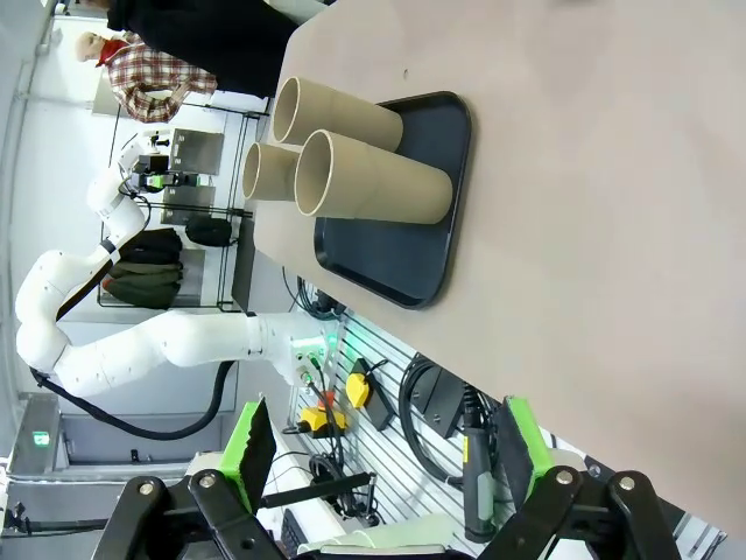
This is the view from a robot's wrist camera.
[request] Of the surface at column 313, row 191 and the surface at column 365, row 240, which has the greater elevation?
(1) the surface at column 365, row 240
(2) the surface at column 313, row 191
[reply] 2
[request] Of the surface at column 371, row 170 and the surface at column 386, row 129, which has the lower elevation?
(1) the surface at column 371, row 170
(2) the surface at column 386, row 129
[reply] 2
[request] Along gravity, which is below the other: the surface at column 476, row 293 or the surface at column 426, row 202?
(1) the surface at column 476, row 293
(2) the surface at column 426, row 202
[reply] 1
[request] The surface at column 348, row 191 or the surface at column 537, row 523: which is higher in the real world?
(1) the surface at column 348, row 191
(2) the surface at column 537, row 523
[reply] 2
